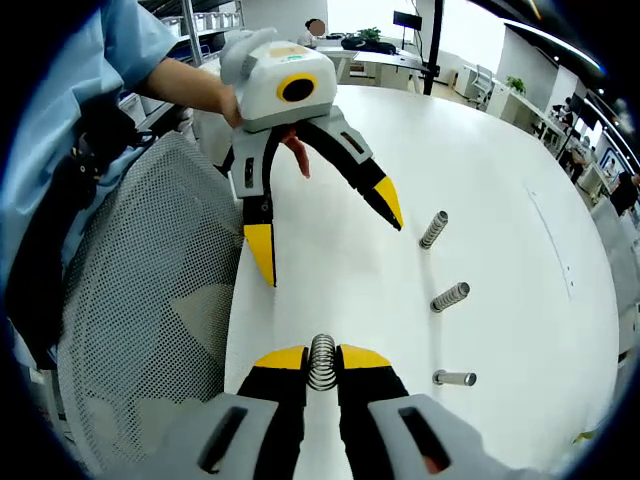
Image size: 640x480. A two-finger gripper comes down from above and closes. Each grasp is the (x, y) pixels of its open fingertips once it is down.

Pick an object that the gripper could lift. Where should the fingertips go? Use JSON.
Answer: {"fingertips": [[440, 282], [456, 314]]}

